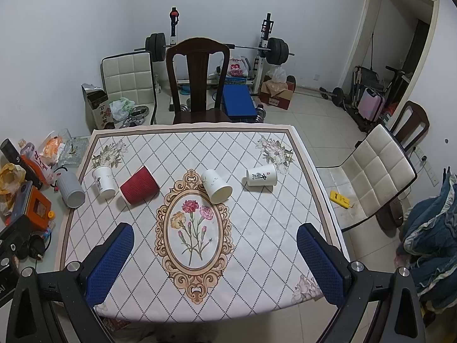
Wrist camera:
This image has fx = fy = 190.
Does moving the red cup at [140, 187] to the image centre require increasing its x-coordinate?
Answer: yes
If the column index for the red cup at [140, 187] were accidentally copied from the white printed cup at [264, 175], would it be too small or too large, with columns numbered left to right?
Answer: too large
